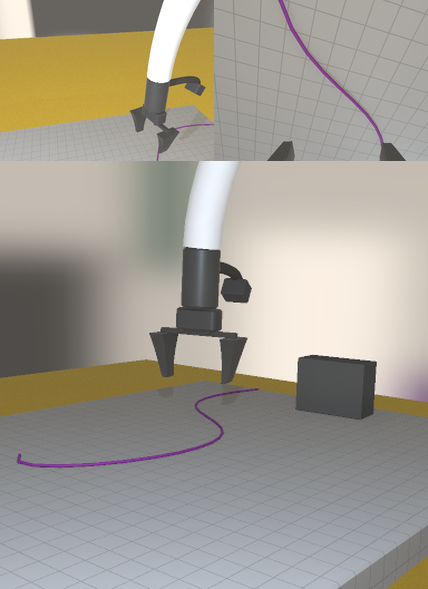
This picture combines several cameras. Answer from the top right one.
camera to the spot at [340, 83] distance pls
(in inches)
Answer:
Relative to the camera, the spot at [340, 83] sits at a depth of 6.2 in.
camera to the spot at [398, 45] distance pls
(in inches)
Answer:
Relative to the camera, the spot at [398, 45] sits at a depth of 5.3 in.
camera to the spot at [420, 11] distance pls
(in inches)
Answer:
Relative to the camera, the spot at [420, 11] sits at a depth of 4.8 in.
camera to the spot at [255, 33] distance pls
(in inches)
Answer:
Relative to the camera, the spot at [255, 33] sits at a depth of 5.7 in.
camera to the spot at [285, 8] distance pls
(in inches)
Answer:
Relative to the camera, the spot at [285, 8] sits at a depth of 5.2 in.
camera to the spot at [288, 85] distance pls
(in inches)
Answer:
Relative to the camera, the spot at [288, 85] sits at a depth of 6.5 in.
